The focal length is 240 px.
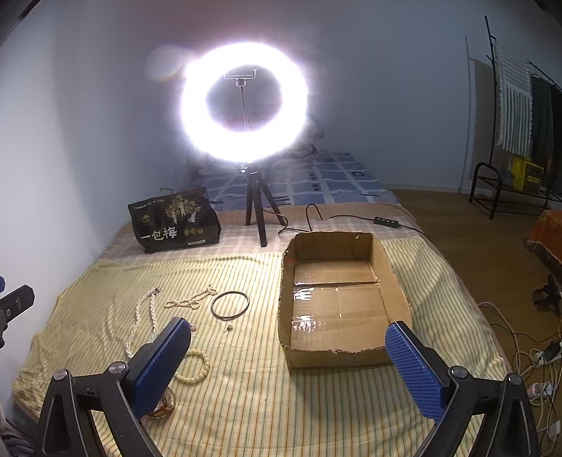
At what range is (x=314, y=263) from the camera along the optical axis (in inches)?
18.52

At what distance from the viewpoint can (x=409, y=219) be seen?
0.638m

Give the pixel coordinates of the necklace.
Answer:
(147,321)

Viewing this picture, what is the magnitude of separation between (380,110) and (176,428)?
2.002 m

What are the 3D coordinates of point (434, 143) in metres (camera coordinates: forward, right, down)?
(1.599, 1.290, -0.761)

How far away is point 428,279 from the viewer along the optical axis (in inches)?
15.39

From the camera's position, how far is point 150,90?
85.3 cm

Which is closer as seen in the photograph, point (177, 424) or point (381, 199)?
point (177, 424)

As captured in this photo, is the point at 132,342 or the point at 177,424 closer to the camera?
the point at 177,424

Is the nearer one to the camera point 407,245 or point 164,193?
point 407,245

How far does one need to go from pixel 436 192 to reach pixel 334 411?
6.962 feet

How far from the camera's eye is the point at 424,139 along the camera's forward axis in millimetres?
1601

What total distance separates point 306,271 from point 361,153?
156.3 centimetres

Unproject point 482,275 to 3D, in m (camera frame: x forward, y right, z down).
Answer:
(0.810, 0.975, 0.201)

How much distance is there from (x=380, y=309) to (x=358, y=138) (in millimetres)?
1630

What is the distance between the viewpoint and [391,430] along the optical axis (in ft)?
0.577

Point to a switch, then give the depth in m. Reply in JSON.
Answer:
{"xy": [384, 220], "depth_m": 0.607}

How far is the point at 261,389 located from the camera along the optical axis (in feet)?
0.836

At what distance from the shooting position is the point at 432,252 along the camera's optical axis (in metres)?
0.461
